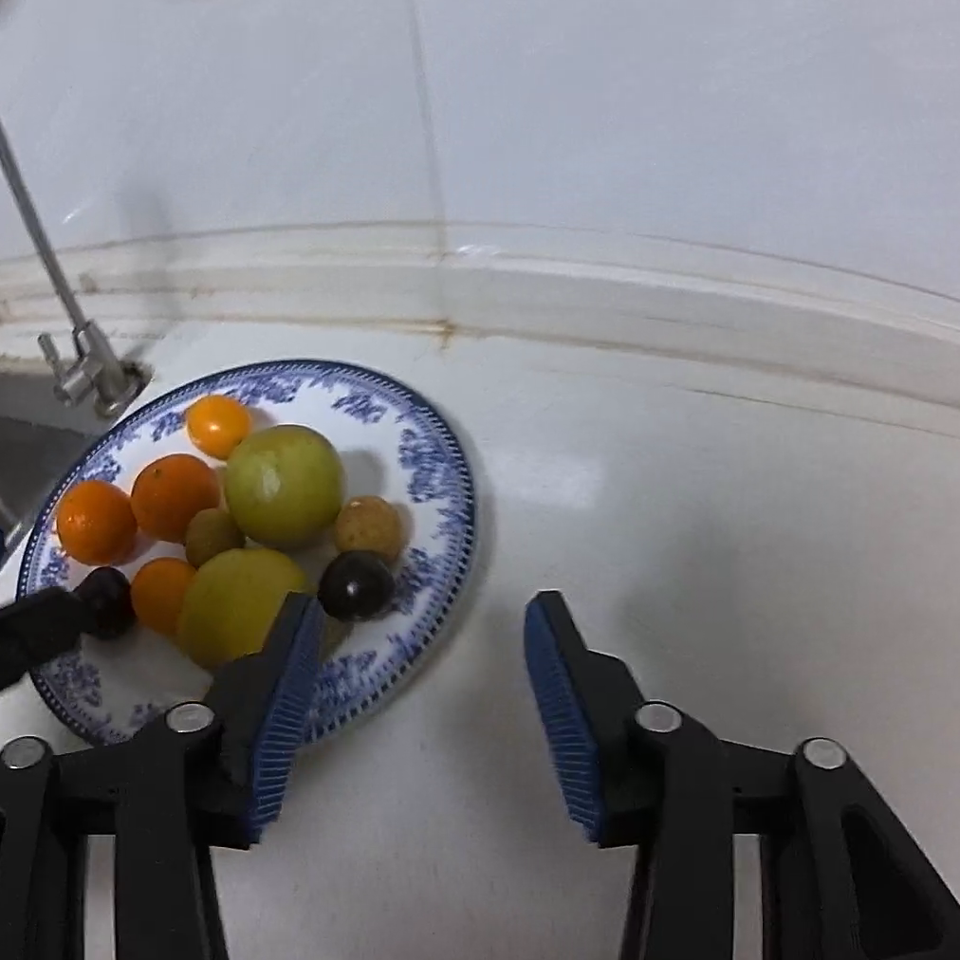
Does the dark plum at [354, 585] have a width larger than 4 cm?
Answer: no
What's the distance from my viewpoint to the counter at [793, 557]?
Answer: roughly 20 cm
